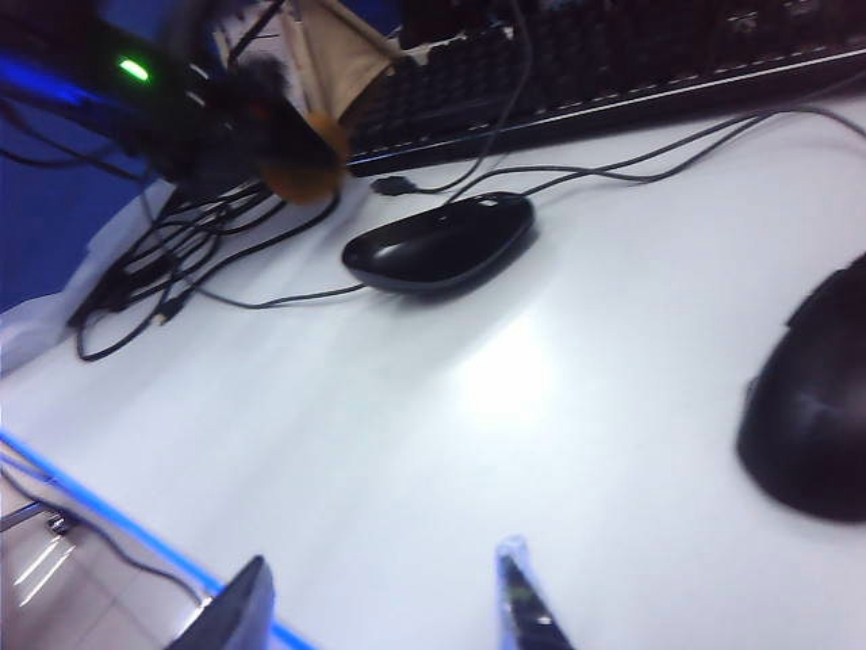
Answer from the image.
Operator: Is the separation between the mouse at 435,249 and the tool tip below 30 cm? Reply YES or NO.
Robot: YES
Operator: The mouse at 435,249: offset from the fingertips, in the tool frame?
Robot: right by 0.1 cm, down by 5.5 cm, forward by 23.4 cm
